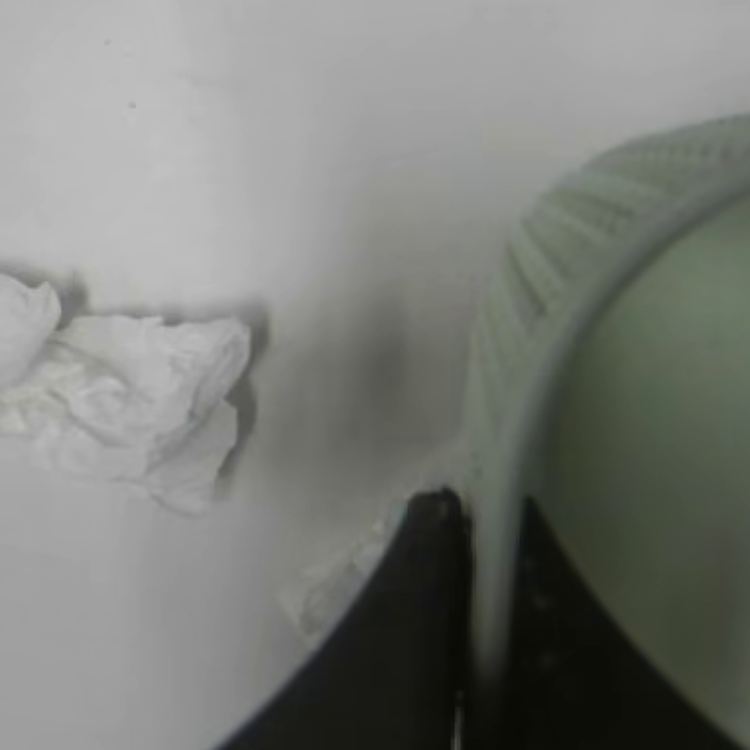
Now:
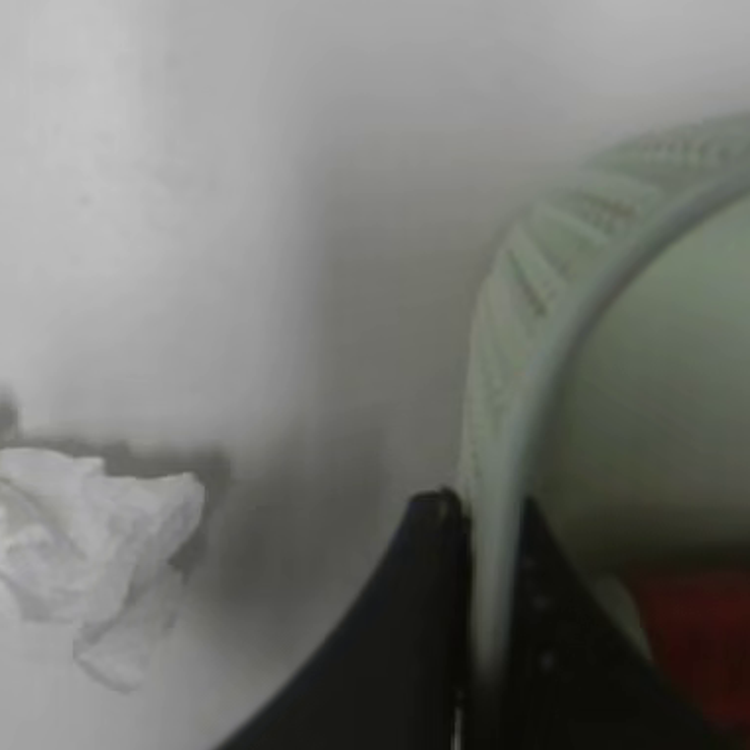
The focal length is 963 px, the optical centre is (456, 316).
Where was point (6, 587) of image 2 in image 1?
[87, 427]
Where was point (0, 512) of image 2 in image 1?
[79, 367]
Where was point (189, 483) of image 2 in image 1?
[236, 324]
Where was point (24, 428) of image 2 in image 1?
[93, 303]
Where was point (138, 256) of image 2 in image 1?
[182, 148]
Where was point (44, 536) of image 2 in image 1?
[116, 386]
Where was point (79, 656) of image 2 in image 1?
[152, 484]
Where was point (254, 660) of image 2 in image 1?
[304, 507]
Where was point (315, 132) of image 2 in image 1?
[326, 32]
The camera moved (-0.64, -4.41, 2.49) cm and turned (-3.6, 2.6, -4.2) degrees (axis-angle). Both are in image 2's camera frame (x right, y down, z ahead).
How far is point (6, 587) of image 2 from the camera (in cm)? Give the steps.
Same point in image 1: (87, 427)
Lens distortion: small
Corrected for the turn = (87, 427) rotated by (3.6, -2.6, 4.2) degrees = (33, 338)
Parallax in y = 338 - 587 = -249 px
Pixels from centre = 338 - 316 = 22 px
Depth = (focal length × move down - pixels from centre × move ahead) / parallax = (963 × (-4.41) - 22 × 2.49) / (-249) = (-4246.83 - 54.78) / (-249) = -4301.61 / (-249) = 17.3 cm
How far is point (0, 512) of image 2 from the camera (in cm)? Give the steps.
Same point in image 1: (79, 367)
Lens distortion: small
Corrected for the turn = (79, 367) rotated by (3.6, -2.6, 4.2) degrees = (27, 277)
Parallax in y = 277 - 512 = -235 px
Pixels from centre = 277 - 316 = -39 px
Depth = (focal length × move down - pixels from centre × move ahead) / parallax = (963 × (-4.41) - (-39) × 2.49) / (-235) = (-4246.83 - (-97.11)) / (-235) = -4149.72 / (-235) = 17.7 cm
